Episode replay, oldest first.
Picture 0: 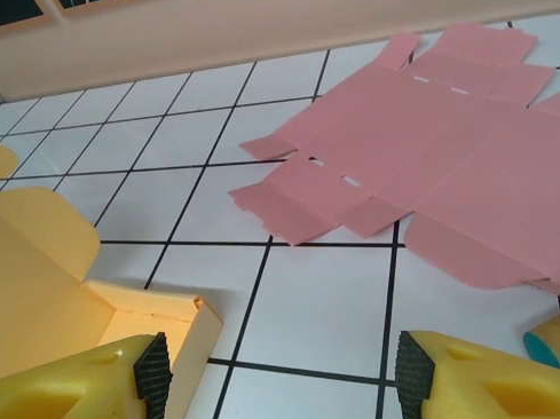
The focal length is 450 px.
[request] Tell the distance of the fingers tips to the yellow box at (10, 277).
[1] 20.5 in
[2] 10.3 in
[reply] [2]
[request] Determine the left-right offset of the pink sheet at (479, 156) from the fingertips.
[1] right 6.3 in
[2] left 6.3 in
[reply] [1]
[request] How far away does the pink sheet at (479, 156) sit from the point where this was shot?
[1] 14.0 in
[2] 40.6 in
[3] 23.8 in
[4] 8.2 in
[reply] [1]
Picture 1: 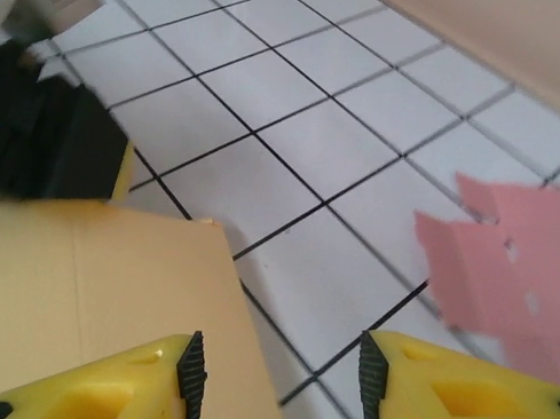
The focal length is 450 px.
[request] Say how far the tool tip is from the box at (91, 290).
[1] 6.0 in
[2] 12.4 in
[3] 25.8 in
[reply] [1]
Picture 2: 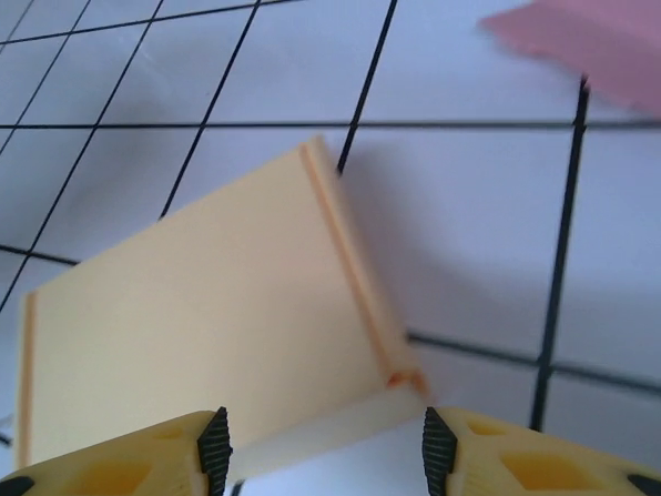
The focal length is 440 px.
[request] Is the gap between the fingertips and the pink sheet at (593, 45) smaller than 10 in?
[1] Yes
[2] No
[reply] [1]
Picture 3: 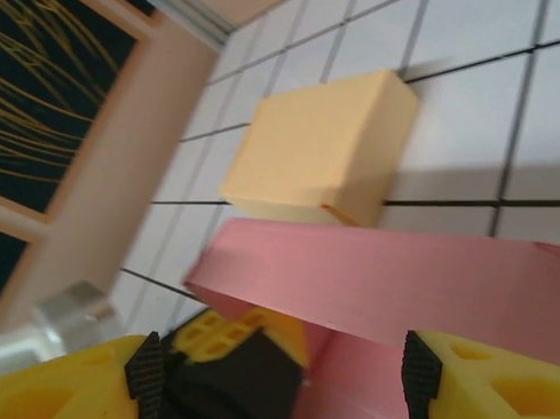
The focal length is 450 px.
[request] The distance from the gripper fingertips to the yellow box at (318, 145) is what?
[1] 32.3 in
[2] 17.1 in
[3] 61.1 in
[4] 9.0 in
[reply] [4]
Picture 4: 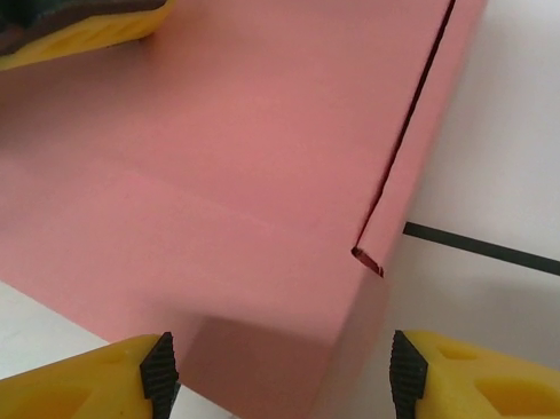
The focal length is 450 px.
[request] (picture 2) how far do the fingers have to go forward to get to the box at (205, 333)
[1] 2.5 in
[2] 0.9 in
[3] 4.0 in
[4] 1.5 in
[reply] [1]
